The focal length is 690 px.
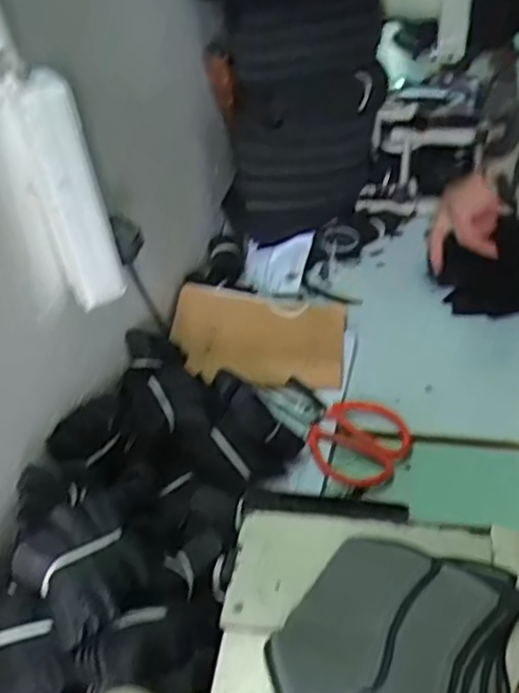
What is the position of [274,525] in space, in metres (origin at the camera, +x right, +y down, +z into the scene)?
(0.011, 0.128, 0.489)

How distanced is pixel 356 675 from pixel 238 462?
0.956 ft

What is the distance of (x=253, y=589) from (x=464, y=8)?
0.719 m

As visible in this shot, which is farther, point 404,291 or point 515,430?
point 404,291

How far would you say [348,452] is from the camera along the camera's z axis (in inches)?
27.27

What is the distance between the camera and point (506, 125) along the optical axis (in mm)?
702

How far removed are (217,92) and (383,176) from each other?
9.47 inches

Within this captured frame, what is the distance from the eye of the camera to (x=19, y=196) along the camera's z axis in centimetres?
51.5

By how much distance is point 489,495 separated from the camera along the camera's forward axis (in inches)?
25.48

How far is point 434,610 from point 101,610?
0.208 metres

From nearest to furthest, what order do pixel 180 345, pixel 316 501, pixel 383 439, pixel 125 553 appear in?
1. pixel 125 553
2. pixel 316 501
3. pixel 383 439
4. pixel 180 345

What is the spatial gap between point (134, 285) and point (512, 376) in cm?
40.5

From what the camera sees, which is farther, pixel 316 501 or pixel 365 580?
pixel 316 501

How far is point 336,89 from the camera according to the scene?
2.737 ft

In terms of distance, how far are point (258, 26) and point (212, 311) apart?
322mm

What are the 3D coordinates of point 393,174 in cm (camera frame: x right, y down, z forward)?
(18.3, -23.4, 94.2)

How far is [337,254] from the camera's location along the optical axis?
90.0cm

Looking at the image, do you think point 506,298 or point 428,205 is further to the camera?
point 428,205

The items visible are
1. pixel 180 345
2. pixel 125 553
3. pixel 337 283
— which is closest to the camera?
pixel 125 553

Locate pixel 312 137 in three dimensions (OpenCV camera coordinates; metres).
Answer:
(0.067, -0.255, 0.860)

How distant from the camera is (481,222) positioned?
0.781 meters

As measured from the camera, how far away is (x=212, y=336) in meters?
0.799

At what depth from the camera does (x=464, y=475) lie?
0.664 metres
